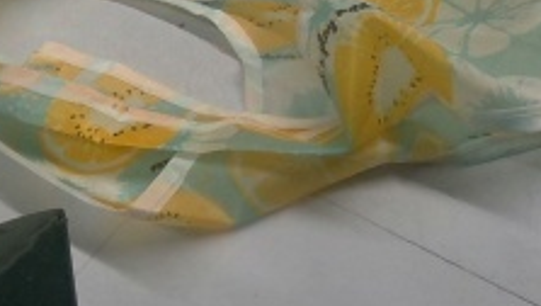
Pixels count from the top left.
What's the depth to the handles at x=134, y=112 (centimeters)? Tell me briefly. From where the picture was taken, the handles at x=134, y=112 is about 18.6 cm away.
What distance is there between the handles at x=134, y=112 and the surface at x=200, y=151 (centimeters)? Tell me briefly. The straight-line distance between the handles at x=134, y=112 and the surface at x=200, y=151 is 3.4 cm.
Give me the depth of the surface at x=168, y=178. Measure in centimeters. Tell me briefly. The surface at x=168, y=178 is at a depth of 16.4 cm.
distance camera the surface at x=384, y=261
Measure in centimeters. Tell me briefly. Measured from the camera, the surface at x=384, y=261 is 15.8 cm away.
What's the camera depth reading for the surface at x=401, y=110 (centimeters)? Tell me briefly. The z-distance from the camera to the surface at x=401, y=110 is 16.1 cm.
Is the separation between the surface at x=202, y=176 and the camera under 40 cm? Yes
